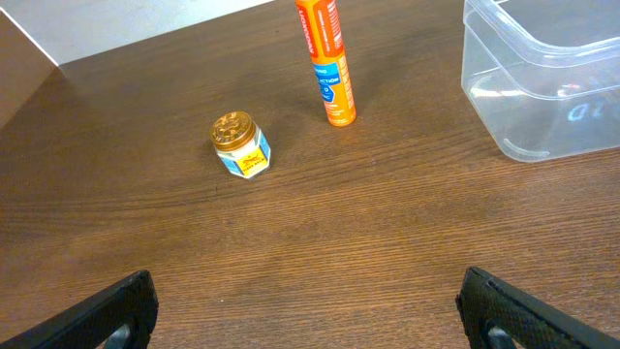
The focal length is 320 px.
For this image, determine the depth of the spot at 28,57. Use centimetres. around 58.4 centimetres
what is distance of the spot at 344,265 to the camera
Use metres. around 0.220 metres
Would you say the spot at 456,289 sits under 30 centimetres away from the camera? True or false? true
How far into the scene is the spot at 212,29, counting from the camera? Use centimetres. around 53.4 centimetres
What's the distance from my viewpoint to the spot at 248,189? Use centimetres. around 28.7 centimetres
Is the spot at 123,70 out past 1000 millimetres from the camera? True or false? false
